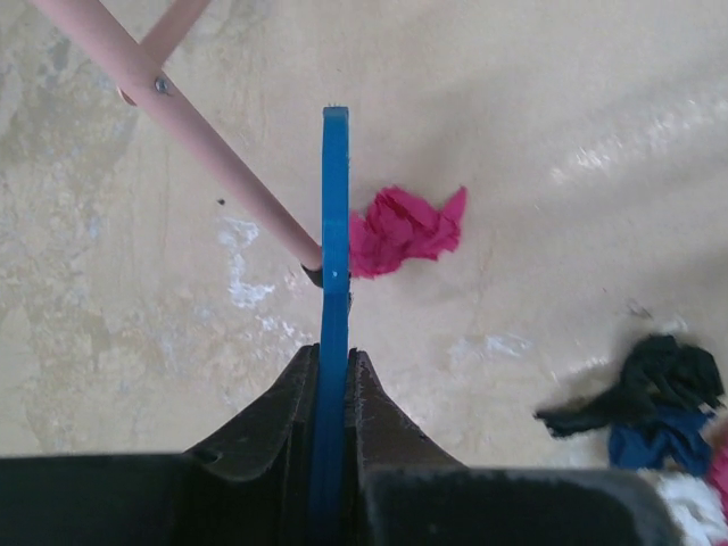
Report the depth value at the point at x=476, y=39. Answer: 24.4 cm
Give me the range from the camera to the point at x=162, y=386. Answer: 34.5 cm
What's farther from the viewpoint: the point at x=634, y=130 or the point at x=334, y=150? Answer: the point at x=634, y=130
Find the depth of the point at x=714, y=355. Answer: 23.9 cm
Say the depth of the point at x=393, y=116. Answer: 26.3 cm
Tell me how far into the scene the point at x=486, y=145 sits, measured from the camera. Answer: 25.2 cm
